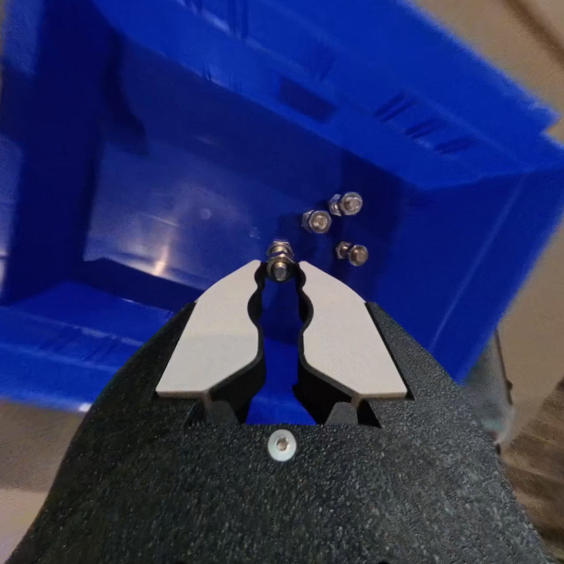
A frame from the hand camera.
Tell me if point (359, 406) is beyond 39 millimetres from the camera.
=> yes
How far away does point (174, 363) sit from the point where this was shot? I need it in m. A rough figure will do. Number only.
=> 0.07
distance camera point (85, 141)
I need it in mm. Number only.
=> 164
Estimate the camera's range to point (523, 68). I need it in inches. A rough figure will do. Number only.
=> 8
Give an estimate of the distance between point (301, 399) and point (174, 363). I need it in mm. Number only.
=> 128
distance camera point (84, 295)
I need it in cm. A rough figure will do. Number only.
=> 19
